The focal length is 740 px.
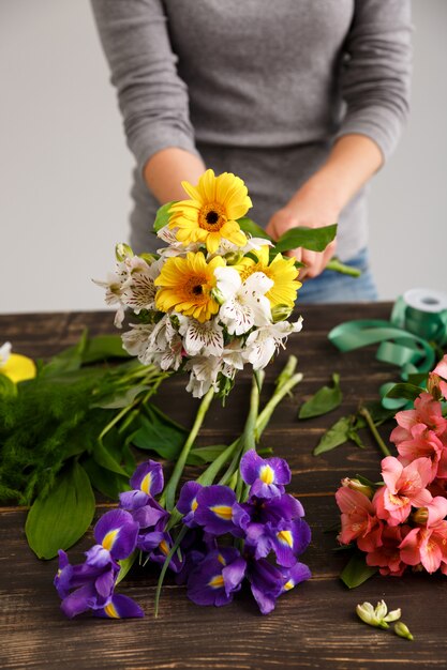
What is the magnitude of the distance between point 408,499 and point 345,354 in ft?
1.40

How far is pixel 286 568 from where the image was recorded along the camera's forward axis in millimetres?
646

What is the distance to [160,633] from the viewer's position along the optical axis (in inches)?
24.3

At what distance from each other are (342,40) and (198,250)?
2.65ft

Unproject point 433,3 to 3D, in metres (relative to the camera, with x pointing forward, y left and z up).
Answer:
(2.40, -0.68, 1.08)

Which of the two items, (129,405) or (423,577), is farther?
(129,405)

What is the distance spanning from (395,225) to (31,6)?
1450 mm

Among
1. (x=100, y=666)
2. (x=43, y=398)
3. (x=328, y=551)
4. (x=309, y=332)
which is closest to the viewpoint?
(x=100, y=666)

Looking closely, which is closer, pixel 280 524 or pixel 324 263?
pixel 280 524

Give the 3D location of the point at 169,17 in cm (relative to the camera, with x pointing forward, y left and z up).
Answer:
(124, 9, 53)

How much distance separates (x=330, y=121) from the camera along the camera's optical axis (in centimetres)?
137

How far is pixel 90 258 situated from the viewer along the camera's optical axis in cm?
276

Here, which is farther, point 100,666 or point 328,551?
point 328,551

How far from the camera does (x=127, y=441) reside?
2.74 feet

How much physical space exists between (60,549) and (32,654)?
0.11 m

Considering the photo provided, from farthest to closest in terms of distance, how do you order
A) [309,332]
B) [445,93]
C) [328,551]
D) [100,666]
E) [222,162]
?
[445,93]
[222,162]
[309,332]
[328,551]
[100,666]

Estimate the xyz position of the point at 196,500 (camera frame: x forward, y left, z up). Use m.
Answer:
(0.65, 0.02, -0.15)

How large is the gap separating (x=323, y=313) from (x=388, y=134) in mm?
332

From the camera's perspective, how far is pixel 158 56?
46.6 inches

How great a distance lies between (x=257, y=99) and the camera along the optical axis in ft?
4.25

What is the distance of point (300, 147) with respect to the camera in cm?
136

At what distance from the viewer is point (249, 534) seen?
0.62m

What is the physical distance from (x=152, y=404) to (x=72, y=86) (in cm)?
181
